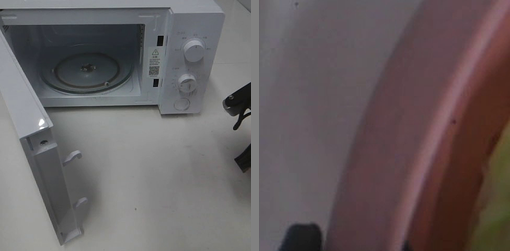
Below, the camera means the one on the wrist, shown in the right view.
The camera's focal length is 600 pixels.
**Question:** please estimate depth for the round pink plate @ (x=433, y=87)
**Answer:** 8.5 cm.

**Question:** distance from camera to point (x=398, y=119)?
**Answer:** 8.8 cm.

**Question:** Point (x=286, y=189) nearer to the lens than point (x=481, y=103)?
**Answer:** No.

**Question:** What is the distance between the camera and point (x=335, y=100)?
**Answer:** 21.9 cm.

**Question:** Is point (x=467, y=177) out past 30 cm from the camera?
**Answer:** No.

